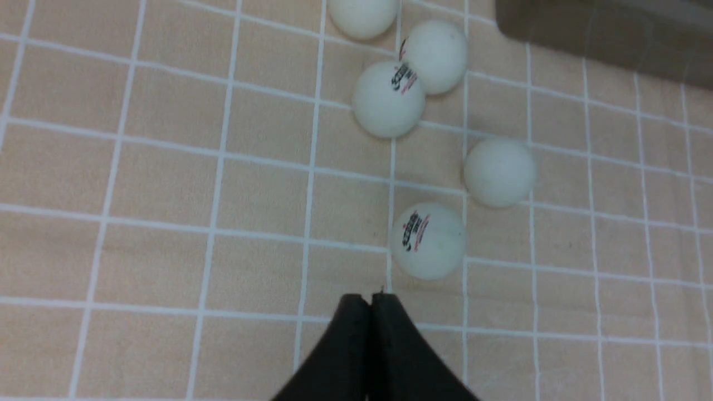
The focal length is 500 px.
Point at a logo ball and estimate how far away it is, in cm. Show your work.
Location: (429, 240)
Opposite edges: (425, 280), (431, 202)
Size in the image = √((431 - 425)² + (280 - 202)²) = 78 px
True size ≈ 3.9 cm
Distance = focal length · true size / size in the image = 500 · 3.9 / 78 = 25.0 cm
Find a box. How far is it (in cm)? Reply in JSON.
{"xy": [607, 33], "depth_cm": 30.3}
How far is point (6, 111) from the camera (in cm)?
22.3
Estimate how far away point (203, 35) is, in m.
0.263
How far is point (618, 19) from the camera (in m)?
0.276
